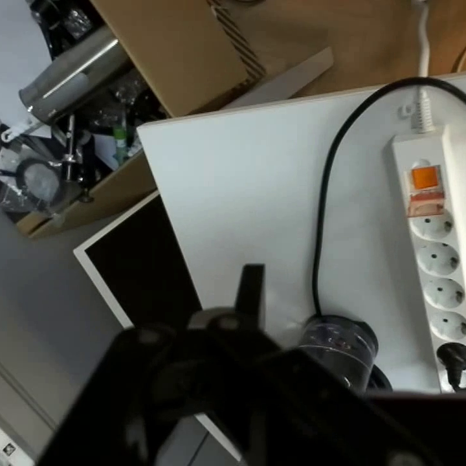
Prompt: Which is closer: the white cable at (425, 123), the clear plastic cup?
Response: white cable

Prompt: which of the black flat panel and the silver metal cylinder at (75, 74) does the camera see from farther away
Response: black flat panel

